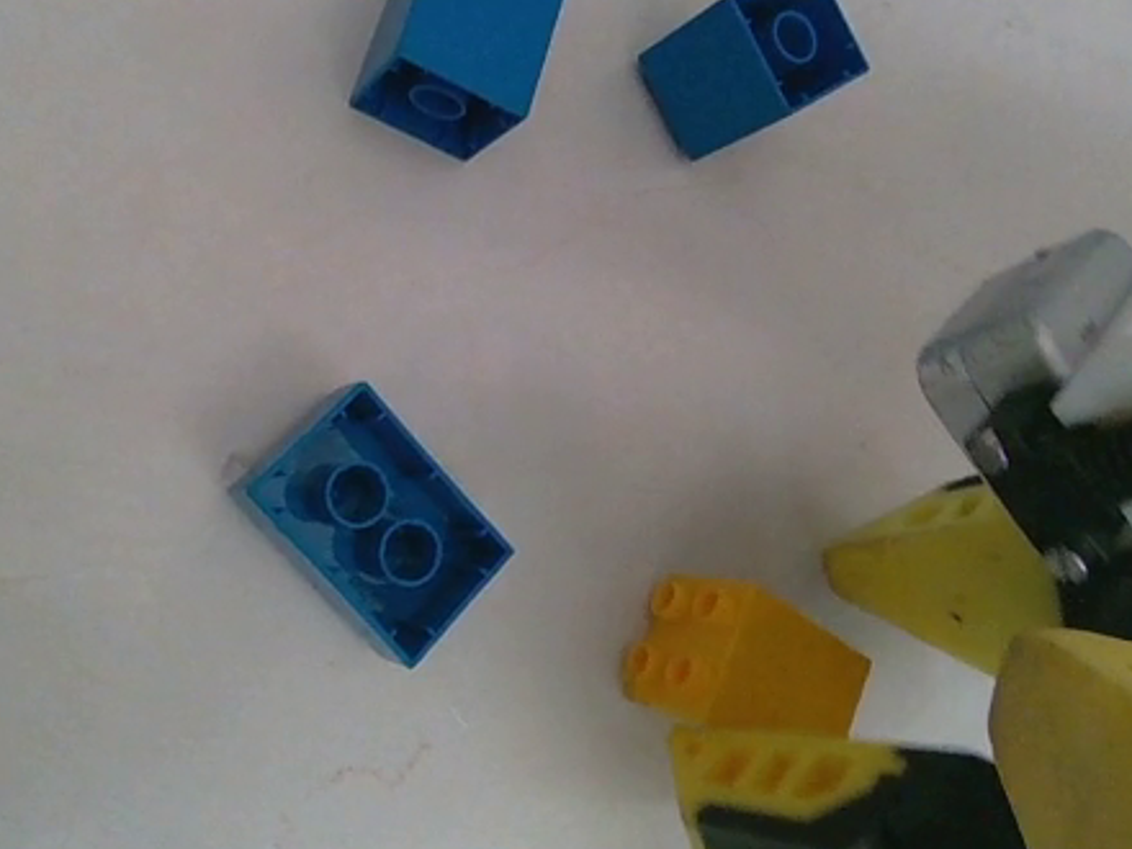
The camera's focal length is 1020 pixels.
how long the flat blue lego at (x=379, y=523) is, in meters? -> 0.049 meters
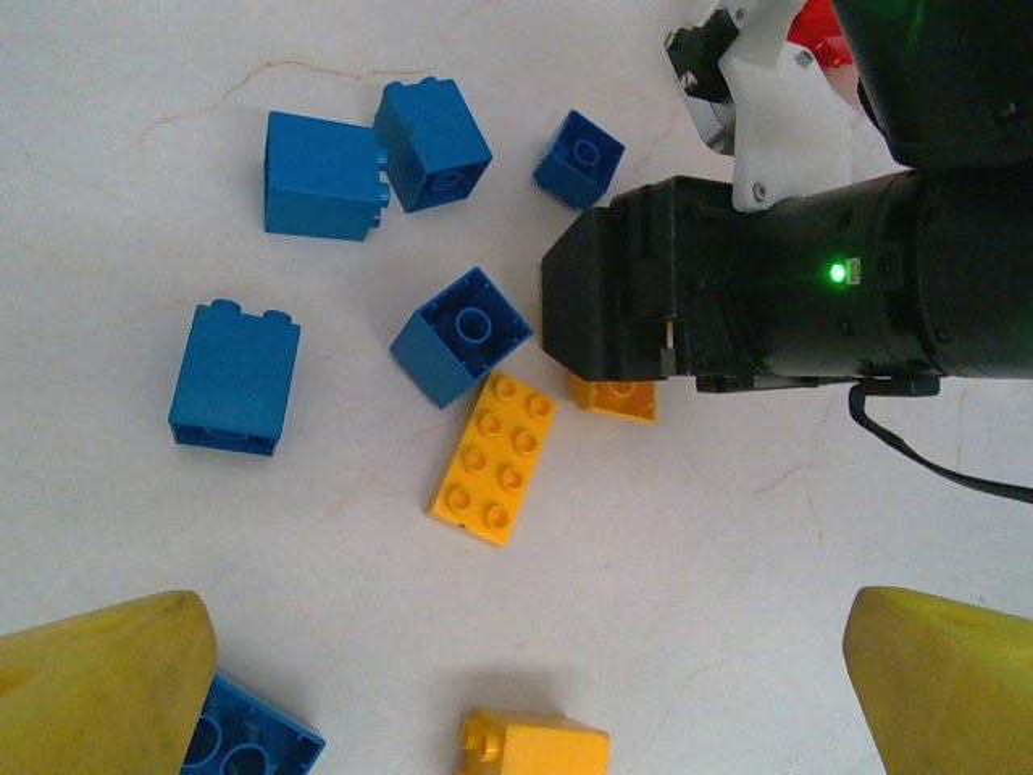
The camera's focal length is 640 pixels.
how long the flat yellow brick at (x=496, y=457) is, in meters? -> 0.062 meters
